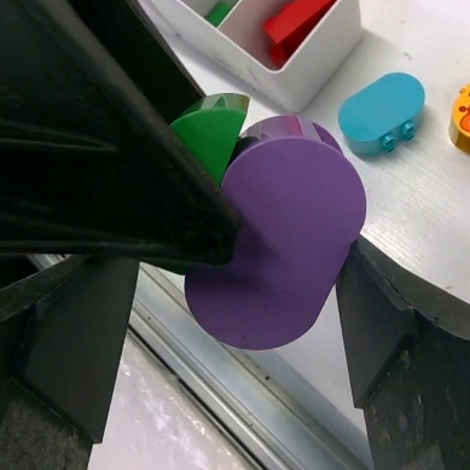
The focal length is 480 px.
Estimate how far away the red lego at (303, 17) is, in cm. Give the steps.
Real size ≈ 2.5 cm
Edge pixels: (287, 4), (314, 26)
Size in pixels = √((314 − 287)² + (26 − 4)²) = 35 px
Depth = focal length × real size ÷ size in pixels = 480 × 2.5 ÷ 35 = 34.3 cm
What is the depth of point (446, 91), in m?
0.352
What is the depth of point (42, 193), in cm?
10.3
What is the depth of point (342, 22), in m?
0.342
